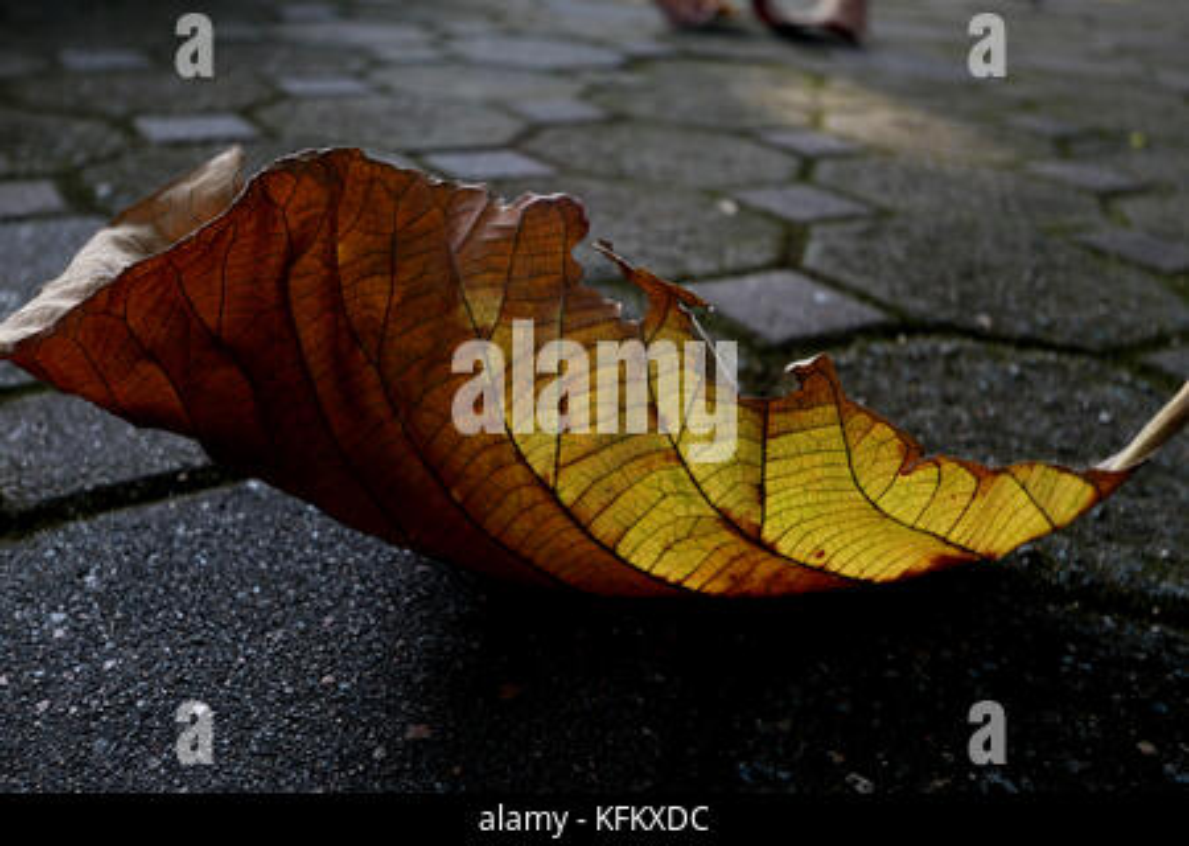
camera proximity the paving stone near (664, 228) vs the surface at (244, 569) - The surface at (244, 569).
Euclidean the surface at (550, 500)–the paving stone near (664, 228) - 48.0 cm.
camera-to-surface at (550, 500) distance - 61.1 cm.
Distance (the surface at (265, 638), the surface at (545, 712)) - 12.0 cm.
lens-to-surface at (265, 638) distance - 66.0 cm.
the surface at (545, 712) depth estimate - 63.8 cm.
